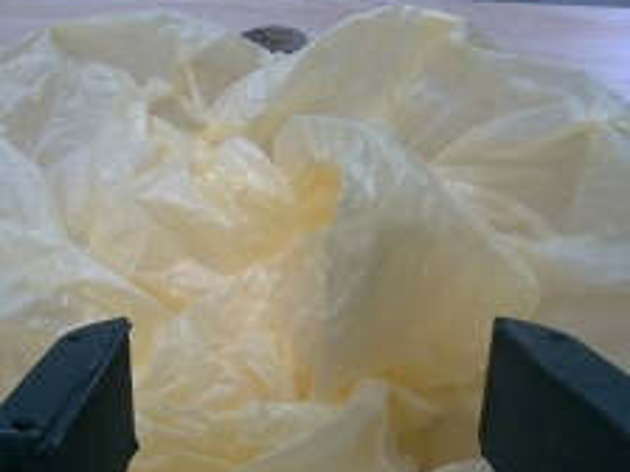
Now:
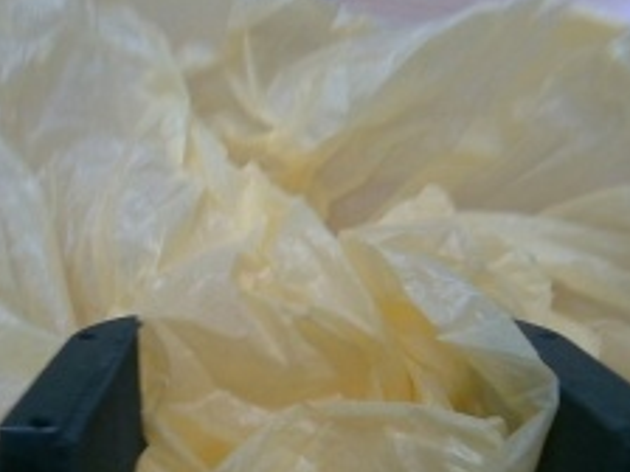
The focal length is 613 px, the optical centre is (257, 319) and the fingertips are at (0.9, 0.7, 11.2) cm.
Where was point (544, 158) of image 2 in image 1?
[430, 127]
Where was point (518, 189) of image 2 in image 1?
[416, 155]
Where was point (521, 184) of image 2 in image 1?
[413, 147]
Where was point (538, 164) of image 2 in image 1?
[427, 133]
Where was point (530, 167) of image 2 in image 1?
[416, 134]
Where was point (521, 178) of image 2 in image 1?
[412, 143]
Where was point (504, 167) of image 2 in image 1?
[398, 137]
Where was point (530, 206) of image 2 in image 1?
[422, 158]
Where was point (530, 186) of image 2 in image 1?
[419, 147]
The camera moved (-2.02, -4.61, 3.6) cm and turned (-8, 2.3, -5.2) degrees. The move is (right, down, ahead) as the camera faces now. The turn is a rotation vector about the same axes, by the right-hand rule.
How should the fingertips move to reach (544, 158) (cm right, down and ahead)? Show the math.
Same point in image 1: (430, 127)
Lens distortion: small
Corrected for the turn = (430, 127) rotated by (8, -2.3, 5.2) degrees = (434, 48)
Parallax in x = 434 - 544 = -110 px
Pixels from centre = 434 - 257 = 177 px
Depth = (focal length * move right - pixels from centre * move ahead) / parallax = (613 * (-2.02) - 177 * 3.6) / (-110) = (-1238.26 - 637.2) / (-110) = -1875.46 / (-110) = 17.0 cm
Right of the camera = (x - centre x) * depth / focal length = (544 - 257) * 17.0 / 613 = 8.0 cm
Down from the camera = (y - centre y) * depth / focal length = (158 - 319) * 17.0 / 613 = -4.5 cm
From the fingertips = (right, down, depth) - fingertips = (8.0, -4.5, 17.0) - (0.9, 0.7, 11.2) = (7.1, -5.2, 5.8) cm
Is that point where the fingertips would close? no
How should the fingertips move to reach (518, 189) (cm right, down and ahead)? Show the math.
Same point in image 1: (416, 155)
Lens distortion: small
Corrected for the turn = (416, 155) rotated by (8, -2.3, 5.2) degrees = (415, 76)
Parallax in y = 76 - 189 = -113 px
Pixels from centre = 76 - 319 = -243 px
Depth = (focal length * move down - pixels from centre * move ahead) / parallax = (613 * (-4.61) - (-243) * 3.6) / (-113) = (-2825.93 - (-874.8)) / (-113) = -1951.13 / (-113) = 17.3 cm
Right of the camera = (x - centre x) * depth / focal length = (518 - 257) * 17.3 / 613 = 7.4 cm
Down from the camera = (y - centre y) * depth / focal length = (189 - 319) * 17.3 / 613 = -3.7 cm
From the fingertips = (right, down, depth) - fingertips = (7.4, -3.7, 17.3) - (0.9, 0.7, 11.2) = (6.5, -4.4, 6.1) cm
Is that point where the fingertips would close? no
